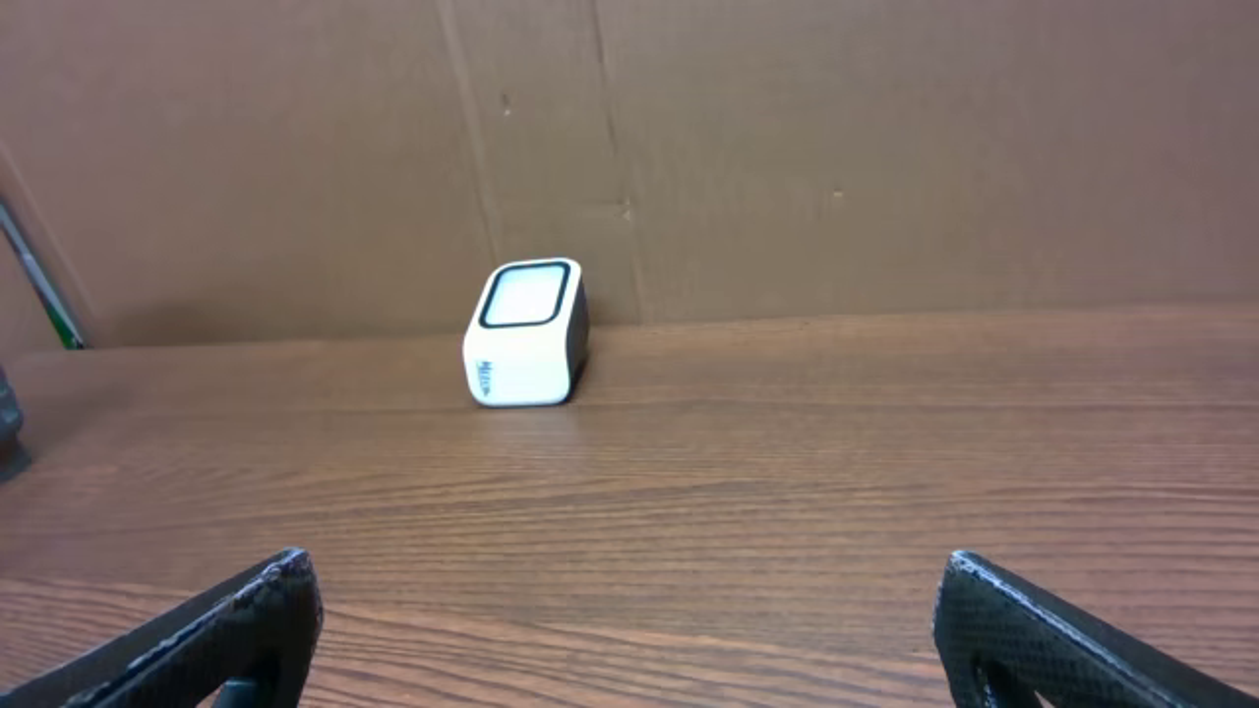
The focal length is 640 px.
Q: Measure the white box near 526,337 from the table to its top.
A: 8.7 cm
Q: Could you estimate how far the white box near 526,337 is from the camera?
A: 51.6 cm
